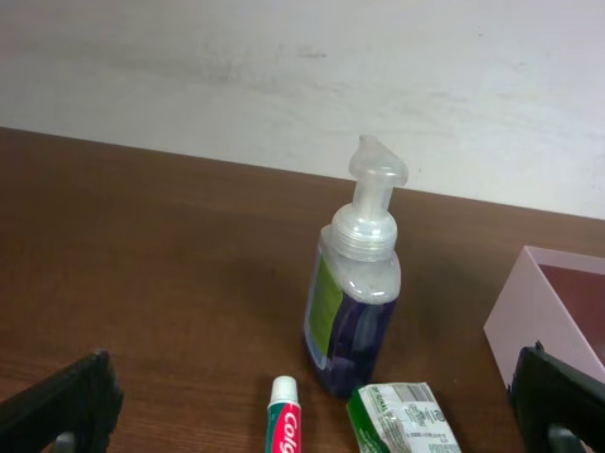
Is the gripper situated to the left of the toothpaste tube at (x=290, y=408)?
Answer:
No
I need the green packet at the toothpaste tube. Do I move it left or right in the picture?
Answer:
left
gripper needs to close in on the toothpaste tube — up or down in the frame?
Answer:
down
So if the arm pushes the gripper 200 millimetres forward, do the fingertips end up past the green packet or not?
Answer:
Yes
